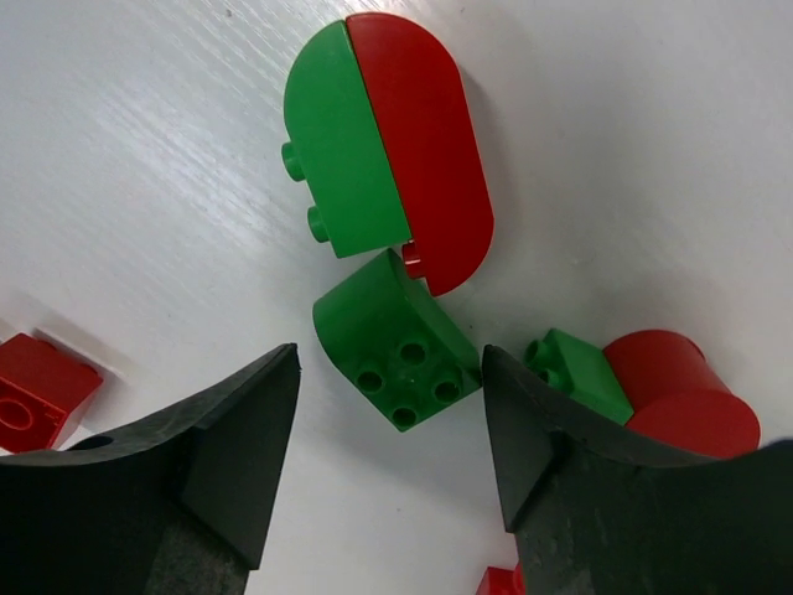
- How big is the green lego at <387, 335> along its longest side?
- 5 centimeters
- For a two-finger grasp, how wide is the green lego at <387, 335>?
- 3 centimeters
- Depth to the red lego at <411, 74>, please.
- 10 centimeters
